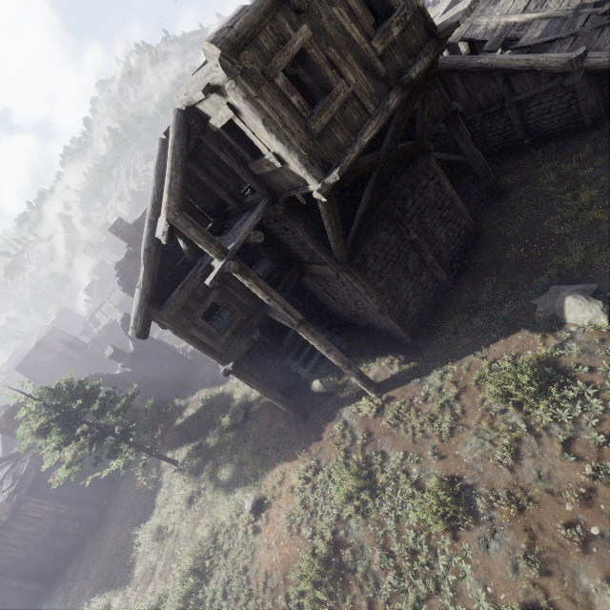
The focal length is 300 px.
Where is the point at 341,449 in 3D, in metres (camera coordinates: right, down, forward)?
(1.29, 5.09, 10.74)

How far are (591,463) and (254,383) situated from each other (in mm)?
9340

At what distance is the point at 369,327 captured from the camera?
43.7ft

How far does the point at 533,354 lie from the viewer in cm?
814

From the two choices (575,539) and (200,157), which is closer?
(575,539)

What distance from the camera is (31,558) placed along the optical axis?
18672 mm

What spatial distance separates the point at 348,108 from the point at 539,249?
7.91 meters

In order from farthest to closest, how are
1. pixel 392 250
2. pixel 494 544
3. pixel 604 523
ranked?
pixel 392 250, pixel 494 544, pixel 604 523

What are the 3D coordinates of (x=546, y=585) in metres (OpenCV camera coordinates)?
(4.44, 5.16, 5.61)

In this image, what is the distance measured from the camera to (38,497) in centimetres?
1841

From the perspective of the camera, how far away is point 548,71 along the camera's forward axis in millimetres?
11391

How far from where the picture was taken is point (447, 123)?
1123cm

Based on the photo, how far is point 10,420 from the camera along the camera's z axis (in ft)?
63.8

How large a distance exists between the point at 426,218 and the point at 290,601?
1250 cm

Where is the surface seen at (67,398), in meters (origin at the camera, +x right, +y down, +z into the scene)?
(-11.98, 4.73, 15.37)

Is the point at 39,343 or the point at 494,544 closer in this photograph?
the point at 494,544

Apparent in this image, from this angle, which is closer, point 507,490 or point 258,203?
point 507,490

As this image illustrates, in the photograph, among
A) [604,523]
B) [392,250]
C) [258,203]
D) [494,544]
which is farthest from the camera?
[392,250]

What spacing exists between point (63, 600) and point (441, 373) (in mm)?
23943

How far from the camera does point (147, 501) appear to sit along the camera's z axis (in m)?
17.3

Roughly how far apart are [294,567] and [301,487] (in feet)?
7.21

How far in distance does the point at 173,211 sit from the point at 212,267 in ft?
8.01

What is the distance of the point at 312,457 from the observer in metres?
11.4
